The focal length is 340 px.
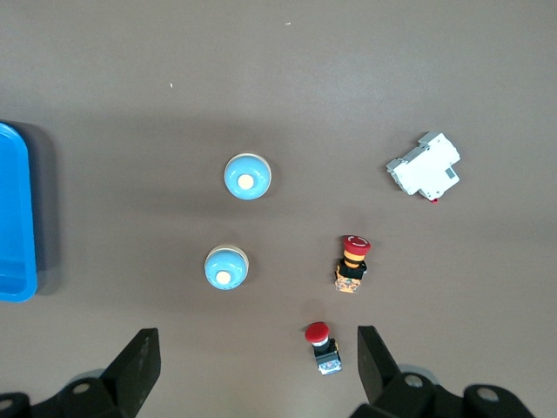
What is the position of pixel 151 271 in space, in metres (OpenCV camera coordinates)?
(-0.196, 0.093, 0.512)

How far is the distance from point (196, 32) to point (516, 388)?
731 millimetres

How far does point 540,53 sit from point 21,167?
0.674m

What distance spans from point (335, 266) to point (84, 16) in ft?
1.531

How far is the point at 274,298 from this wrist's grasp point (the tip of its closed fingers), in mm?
363

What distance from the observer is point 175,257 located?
50.4 cm

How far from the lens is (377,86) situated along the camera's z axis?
1.404 feet

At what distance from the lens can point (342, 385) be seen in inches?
22.19

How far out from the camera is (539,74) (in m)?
0.418

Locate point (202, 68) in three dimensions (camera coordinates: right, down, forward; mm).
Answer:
(-100, -181, 428)

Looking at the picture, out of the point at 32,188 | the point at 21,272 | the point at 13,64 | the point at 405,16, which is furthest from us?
the point at 21,272

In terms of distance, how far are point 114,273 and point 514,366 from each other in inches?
25.81

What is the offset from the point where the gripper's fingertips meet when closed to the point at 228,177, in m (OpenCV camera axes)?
(-0.057, -0.103, 0.274)

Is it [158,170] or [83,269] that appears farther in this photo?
[83,269]

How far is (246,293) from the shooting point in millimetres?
518

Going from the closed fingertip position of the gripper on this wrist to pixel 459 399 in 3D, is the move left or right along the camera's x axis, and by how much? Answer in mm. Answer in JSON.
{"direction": "right", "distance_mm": 66}

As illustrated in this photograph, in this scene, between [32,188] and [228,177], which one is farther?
[32,188]

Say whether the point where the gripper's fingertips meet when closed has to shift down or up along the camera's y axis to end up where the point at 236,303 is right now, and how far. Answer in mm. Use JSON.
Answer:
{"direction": "down", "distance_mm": 85}

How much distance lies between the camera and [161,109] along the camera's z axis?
0.443 m

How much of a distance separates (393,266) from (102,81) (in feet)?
1.567

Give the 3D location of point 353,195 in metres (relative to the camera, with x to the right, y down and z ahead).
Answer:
(0.102, -0.021, 0.470)

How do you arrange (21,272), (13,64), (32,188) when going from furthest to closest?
(21,272)
(32,188)
(13,64)

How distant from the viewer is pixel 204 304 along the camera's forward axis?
526 millimetres

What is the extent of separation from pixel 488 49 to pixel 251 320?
1.625 ft

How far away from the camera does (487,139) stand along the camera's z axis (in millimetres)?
442

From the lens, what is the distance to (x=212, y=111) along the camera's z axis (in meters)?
0.443

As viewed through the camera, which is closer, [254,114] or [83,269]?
[254,114]
